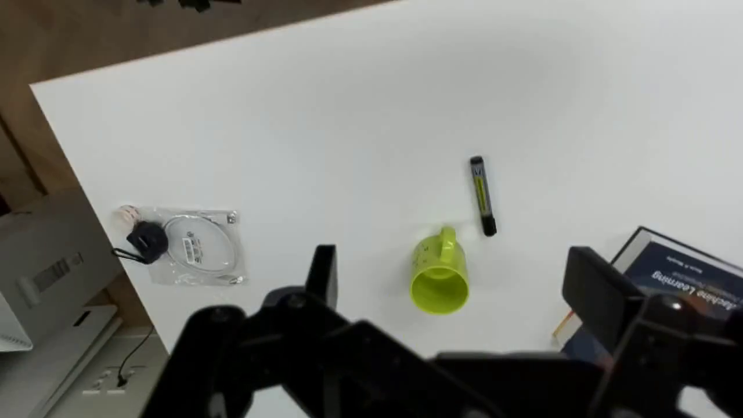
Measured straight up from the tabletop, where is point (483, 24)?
Measured up from the tabletop, point (483, 24) is at 0 millimeters.

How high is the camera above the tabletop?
The camera is 605 millimeters above the tabletop.

